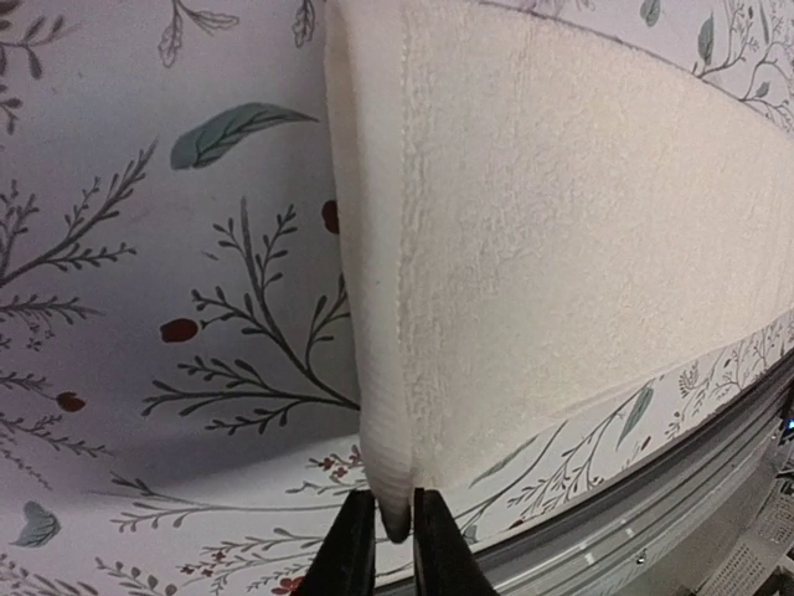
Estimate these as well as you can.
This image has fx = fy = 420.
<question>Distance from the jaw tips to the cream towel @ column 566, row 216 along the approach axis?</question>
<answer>roughly 55 millimetres</answer>
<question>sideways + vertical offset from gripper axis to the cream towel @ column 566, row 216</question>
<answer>right: 51 millimetres, then up: 57 millimetres</answer>
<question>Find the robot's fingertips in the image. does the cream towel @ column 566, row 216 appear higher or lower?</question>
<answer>higher</answer>
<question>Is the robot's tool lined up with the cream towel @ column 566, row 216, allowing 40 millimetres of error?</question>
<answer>nope</answer>
